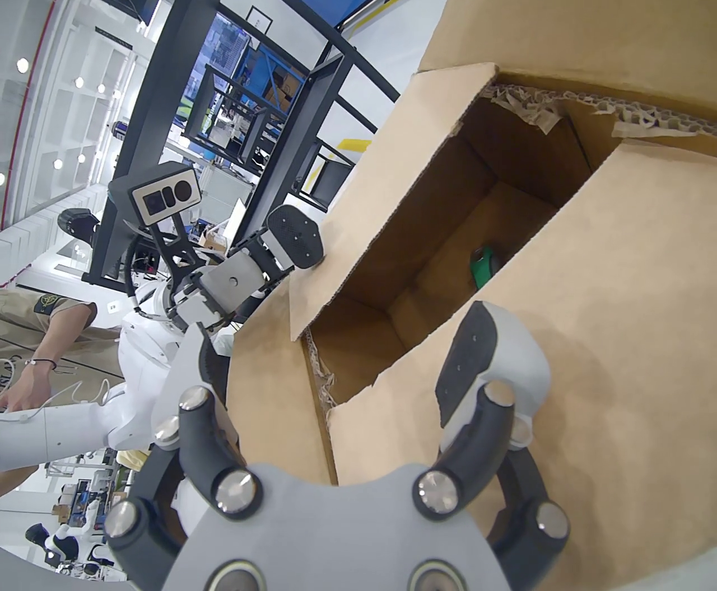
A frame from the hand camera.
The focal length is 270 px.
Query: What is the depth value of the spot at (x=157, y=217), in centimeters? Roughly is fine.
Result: 22
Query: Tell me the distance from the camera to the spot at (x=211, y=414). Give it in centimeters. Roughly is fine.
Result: 7
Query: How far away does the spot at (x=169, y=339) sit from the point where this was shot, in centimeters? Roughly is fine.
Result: 30
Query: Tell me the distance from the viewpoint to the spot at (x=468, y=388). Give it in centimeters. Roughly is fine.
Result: 7
